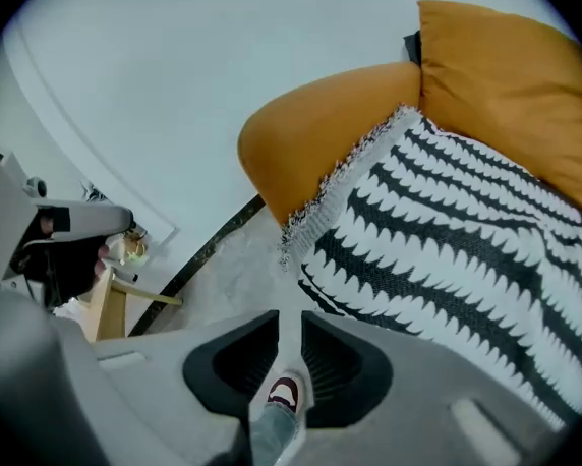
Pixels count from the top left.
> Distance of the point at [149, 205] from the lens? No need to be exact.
0.55 metres
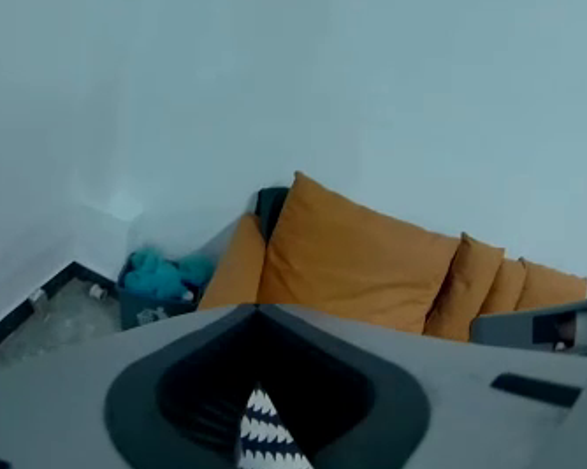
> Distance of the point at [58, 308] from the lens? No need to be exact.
0.78 metres
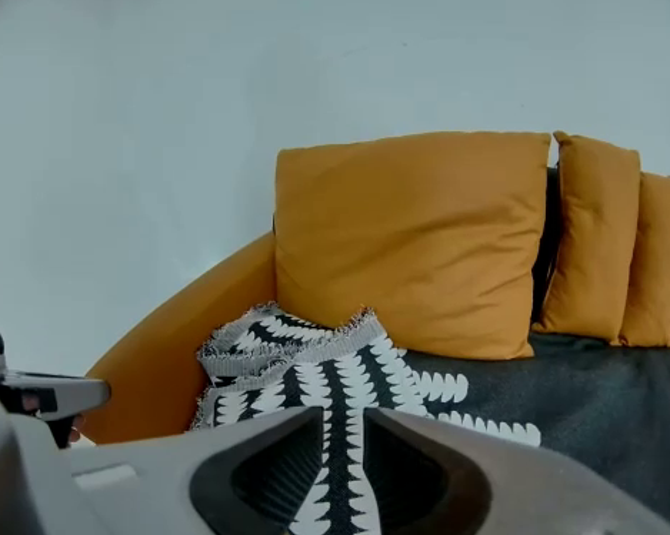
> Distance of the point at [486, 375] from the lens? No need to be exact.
0.24 metres
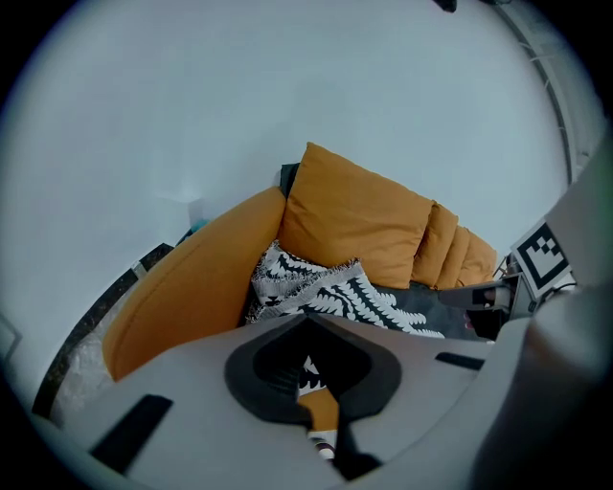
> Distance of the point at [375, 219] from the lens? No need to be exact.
0.41 metres
